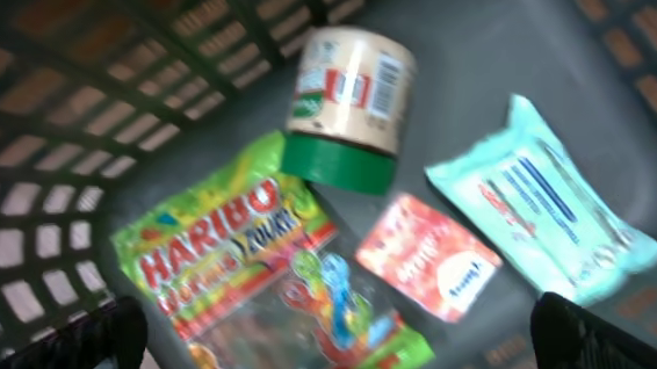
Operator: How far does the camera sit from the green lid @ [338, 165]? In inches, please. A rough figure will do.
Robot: About 8 in
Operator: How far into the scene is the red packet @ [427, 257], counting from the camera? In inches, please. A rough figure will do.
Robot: About 9 in
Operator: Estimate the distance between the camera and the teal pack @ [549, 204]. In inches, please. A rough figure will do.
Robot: About 9 in
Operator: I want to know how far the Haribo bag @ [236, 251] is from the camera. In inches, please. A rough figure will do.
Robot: About 9 in
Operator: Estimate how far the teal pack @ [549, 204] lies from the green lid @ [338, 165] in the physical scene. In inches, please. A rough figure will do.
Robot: About 5 in
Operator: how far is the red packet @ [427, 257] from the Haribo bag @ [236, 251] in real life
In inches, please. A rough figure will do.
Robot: About 5 in
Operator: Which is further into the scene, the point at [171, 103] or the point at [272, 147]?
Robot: The point at [272, 147]
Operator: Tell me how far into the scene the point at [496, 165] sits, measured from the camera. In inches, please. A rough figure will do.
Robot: About 9 in
